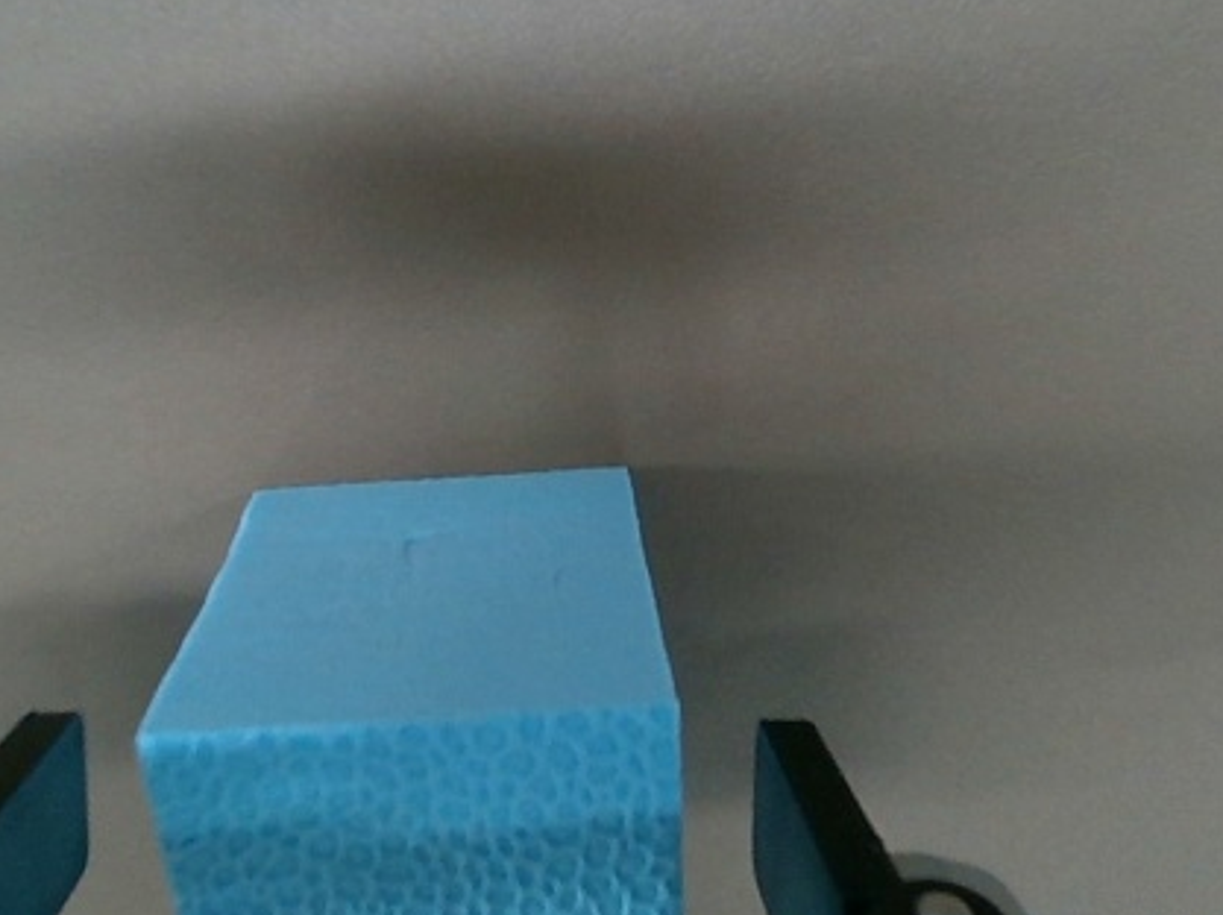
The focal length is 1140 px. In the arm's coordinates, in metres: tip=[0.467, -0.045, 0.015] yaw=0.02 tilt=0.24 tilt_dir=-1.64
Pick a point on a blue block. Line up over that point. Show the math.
Blue block: at (412, 766)
Where the gripper would land: (424, 741)
Offset right in the picture ≈ 0.003 m
Offset up in the picture ≈ 0.026 m (measured parallel to the ground, though from here the point appears below the landing spot)
Picture right, in the arm's axes = (cos(yaw), sin(yaw)) = (cos(0.02), sin(0.02)) = (1.000, 0.020)
Picture up, in the arm's axes = (-sin(yaw), cos(yaw)) = (-0.020, 1.000)
Move = offset right · picture right + offset up · picture up = 0.003 · (1.000, 0.020) + 0.026 · (-0.020, 1.000) = (0.002, 0.026) m
Goal = tip + move = (0.467, -0.045) + (0.002, 0.026) = (0.469, -0.019) m
Distance to move = √(0.002² + 0.026²) = 0.026 m
Lined up to begin with (within 0.02 m)? 0.026 ≥ 0.02, so no
